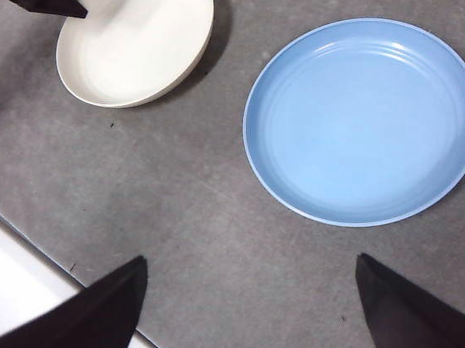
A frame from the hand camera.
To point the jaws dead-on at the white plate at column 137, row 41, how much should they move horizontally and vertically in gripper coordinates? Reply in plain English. Shift 134 mm left and 61 mm up.
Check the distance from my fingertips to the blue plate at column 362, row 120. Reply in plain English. roughly 259 mm
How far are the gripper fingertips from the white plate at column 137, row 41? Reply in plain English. My estimate: 396 mm.
